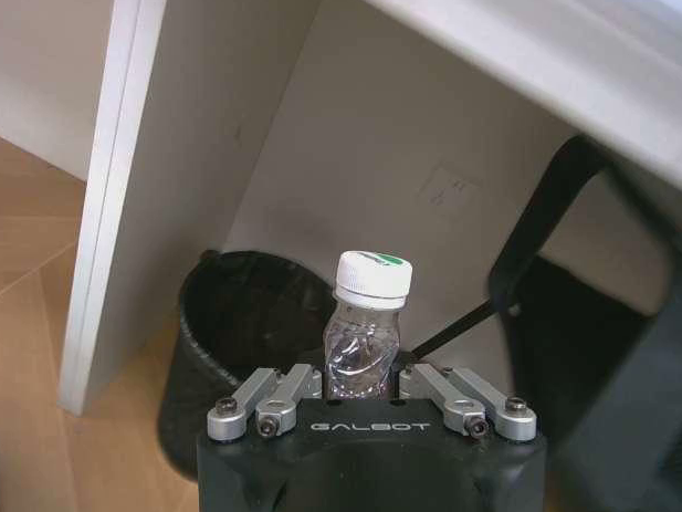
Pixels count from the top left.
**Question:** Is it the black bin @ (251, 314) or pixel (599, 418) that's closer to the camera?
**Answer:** pixel (599, 418)

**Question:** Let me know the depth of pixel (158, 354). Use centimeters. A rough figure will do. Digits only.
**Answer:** 67

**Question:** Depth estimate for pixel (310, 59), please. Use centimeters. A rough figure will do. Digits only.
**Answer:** 72

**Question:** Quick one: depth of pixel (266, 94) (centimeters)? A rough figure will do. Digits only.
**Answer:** 65

